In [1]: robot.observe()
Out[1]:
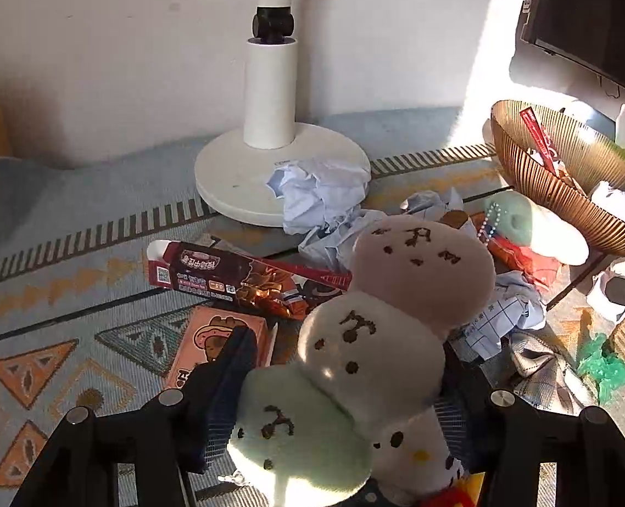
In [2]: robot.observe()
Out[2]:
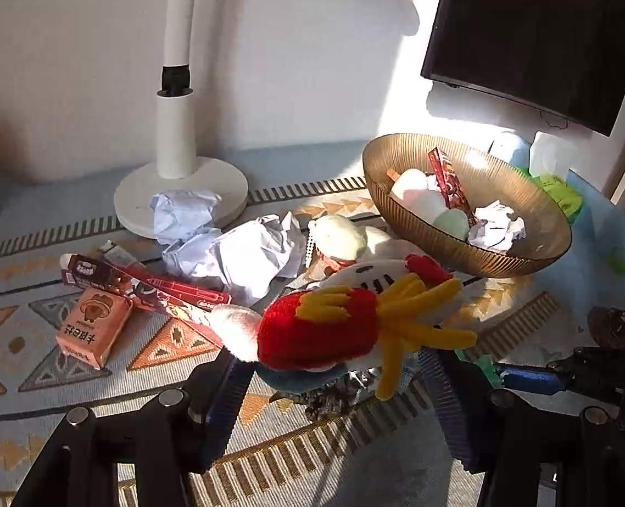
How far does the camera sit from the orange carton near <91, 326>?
Roughly 205 mm.
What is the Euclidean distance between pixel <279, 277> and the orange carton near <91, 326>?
Roughly 165 mm.
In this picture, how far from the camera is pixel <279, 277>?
Roughly 298 mm.
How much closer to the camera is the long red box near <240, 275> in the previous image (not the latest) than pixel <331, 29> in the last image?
217 mm.
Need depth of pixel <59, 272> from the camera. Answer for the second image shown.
Roughly 257 mm.
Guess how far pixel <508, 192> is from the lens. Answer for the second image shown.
Roughly 420 mm.
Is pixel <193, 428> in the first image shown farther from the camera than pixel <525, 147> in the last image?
No.
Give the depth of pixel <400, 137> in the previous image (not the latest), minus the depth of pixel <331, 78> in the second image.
-78 mm.
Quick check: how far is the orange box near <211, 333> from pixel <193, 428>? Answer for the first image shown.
Roughly 100 mm.
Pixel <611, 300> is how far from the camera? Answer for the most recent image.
Roughly 341 mm.
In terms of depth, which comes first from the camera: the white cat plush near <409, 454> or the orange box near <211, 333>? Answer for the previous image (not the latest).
The white cat plush.
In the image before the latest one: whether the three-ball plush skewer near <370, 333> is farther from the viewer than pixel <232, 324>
No.
